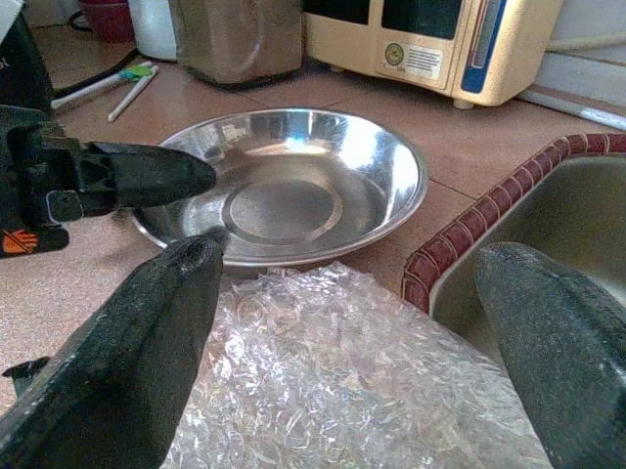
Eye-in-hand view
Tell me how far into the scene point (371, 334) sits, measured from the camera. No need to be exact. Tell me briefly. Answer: Point (371, 334) is at a depth of 5 inches.
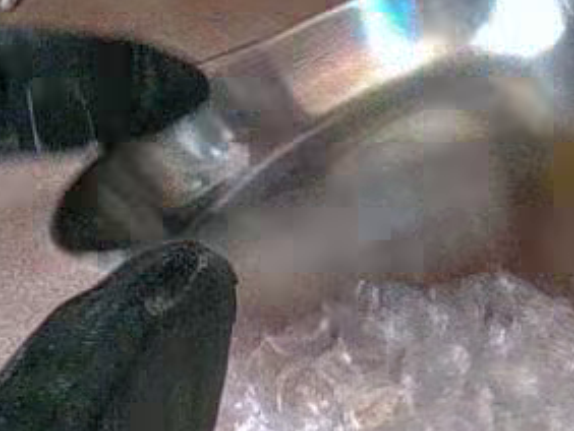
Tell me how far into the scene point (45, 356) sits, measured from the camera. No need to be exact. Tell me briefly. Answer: Point (45, 356) is at a depth of 3 inches.
